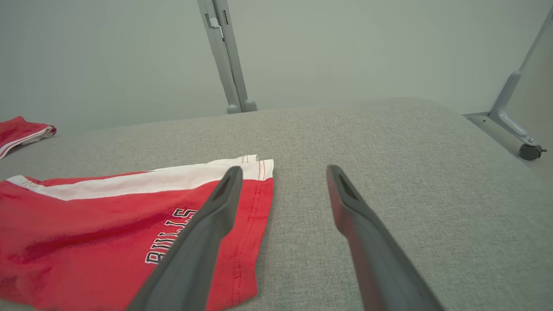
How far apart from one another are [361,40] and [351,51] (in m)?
0.04

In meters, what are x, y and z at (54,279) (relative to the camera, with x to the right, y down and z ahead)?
(-0.183, 0.104, 0.162)

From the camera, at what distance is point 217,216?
0.08 meters

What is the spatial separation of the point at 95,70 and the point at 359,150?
0.78 metres

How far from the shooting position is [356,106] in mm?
380

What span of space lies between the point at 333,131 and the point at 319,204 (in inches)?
5.33

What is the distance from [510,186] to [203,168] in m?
0.34

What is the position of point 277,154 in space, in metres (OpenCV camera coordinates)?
(0.002, 0.001, 0.281)

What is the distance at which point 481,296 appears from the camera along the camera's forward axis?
0.476ft

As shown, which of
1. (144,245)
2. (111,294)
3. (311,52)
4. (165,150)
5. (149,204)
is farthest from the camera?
(311,52)

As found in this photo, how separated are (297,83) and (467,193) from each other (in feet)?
1.84

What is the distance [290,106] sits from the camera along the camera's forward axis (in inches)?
28.99

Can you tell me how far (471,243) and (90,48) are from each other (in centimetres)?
89.1

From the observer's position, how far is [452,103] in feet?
2.46

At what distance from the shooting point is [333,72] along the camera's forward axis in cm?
66.8

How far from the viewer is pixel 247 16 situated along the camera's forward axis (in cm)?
56.2

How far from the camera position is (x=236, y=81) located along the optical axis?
67.1 centimetres

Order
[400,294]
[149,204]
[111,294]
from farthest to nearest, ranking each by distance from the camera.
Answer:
1. [149,204]
2. [111,294]
3. [400,294]

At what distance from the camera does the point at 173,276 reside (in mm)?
56

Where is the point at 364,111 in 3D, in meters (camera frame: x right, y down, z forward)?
(0.151, -0.073, 0.359)

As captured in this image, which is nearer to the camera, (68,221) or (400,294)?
(400,294)

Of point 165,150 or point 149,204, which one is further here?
point 165,150
